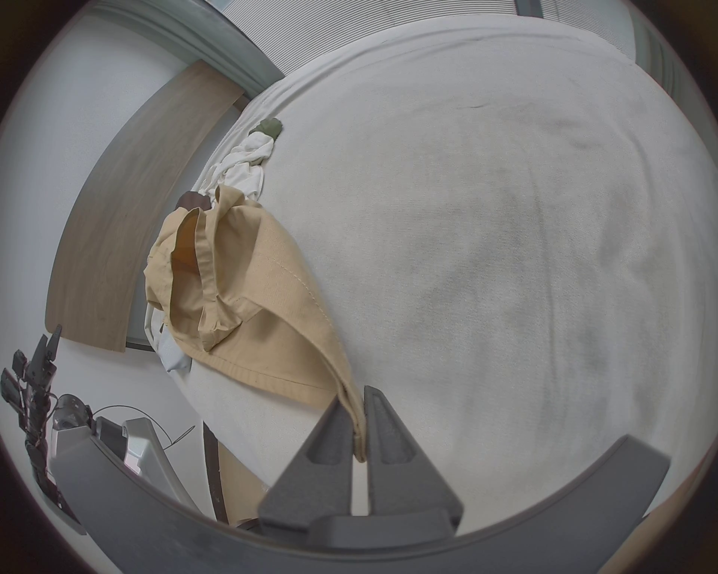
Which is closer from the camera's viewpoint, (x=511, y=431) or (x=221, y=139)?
(x=511, y=431)

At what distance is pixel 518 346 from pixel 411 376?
0.07 m

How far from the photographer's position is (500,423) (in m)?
0.08

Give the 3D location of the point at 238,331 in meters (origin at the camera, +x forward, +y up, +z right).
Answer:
(0.203, -0.051, -0.141)

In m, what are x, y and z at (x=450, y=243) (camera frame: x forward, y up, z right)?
(0.128, 0.031, 0.066)

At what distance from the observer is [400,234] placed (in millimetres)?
149

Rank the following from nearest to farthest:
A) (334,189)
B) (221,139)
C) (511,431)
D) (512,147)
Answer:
(511,431) < (512,147) < (334,189) < (221,139)

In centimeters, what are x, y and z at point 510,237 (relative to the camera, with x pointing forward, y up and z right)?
(10.9, 3.5, 10.4)

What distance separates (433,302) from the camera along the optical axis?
125mm

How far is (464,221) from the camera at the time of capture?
0.13m

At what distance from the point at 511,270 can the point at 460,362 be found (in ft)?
0.22

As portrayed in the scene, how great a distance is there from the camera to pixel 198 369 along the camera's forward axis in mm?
256

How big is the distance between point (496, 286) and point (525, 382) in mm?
61

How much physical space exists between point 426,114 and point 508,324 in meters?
0.23

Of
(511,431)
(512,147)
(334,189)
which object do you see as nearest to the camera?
(511,431)

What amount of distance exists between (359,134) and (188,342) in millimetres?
390

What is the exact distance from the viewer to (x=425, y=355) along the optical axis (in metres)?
0.12

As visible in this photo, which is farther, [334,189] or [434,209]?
[334,189]

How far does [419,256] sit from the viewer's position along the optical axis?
0.14m

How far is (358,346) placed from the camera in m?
0.14

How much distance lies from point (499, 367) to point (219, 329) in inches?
10.62

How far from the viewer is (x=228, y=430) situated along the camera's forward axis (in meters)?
0.19

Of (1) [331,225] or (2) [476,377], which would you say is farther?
(1) [331,225]
